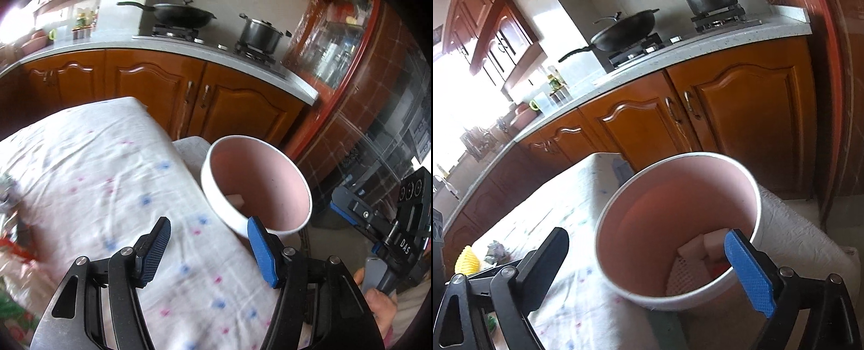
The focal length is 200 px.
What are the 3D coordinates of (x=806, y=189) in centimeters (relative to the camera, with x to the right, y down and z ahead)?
(66.6, 6.1, 66.3)

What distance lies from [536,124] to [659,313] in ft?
4.047

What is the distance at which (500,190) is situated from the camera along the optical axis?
1.242 meters

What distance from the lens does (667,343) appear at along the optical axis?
7.02 inches

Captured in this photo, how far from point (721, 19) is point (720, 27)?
0.073 m

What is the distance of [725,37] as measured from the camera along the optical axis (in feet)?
1.358

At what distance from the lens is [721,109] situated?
23.87 inches

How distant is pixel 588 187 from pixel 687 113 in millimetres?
449

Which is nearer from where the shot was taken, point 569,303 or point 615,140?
point 569,303

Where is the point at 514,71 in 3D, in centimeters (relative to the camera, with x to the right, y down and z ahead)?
(-108.2, -83.4, 121.9)

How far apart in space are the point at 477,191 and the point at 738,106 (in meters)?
1.653

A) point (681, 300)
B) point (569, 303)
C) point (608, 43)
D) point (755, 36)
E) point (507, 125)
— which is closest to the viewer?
point (681, 300)

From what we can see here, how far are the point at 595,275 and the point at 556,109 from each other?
931mm

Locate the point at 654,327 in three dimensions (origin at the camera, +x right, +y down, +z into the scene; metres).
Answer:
(0.008, 0.175, 0.186)

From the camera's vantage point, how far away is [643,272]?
0.283 meters

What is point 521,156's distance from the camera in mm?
1390

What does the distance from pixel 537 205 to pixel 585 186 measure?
0.592 feet

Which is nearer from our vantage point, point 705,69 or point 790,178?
point 705,69

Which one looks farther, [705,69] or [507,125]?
[507,125]

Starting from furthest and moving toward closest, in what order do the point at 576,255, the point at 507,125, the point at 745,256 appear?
the point at 507,125, the point at 576,255, the point at 745,256

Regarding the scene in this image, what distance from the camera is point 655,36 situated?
79.7cm

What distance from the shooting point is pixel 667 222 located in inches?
13.29

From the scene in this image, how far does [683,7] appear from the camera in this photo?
0.764 metres
